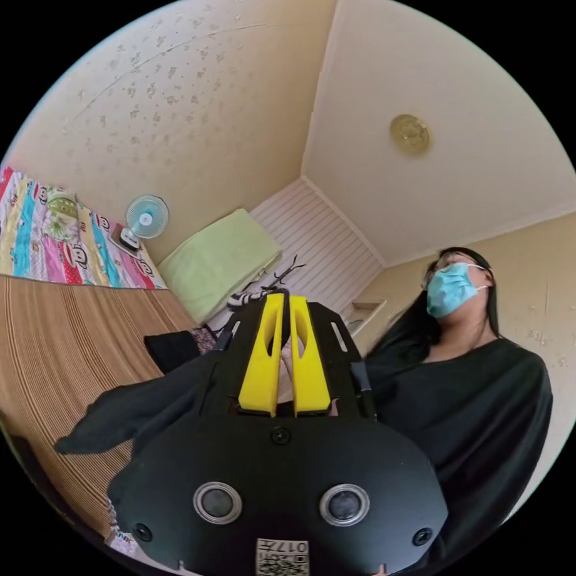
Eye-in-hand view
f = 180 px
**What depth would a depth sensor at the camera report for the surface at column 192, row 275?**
Approx. 258 centimetres.

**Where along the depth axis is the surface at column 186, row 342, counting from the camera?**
Approx. 118 centimetres.

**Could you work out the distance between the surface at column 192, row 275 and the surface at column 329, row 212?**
Approx. 288 centimetres.

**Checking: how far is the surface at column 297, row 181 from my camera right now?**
Approx. 340 centimetres.

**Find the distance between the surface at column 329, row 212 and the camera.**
Approx. 346 centimetres.

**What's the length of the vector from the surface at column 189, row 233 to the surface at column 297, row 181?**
Approx. 243 centimetres.

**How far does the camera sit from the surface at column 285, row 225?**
Approx. 328 centimetres.

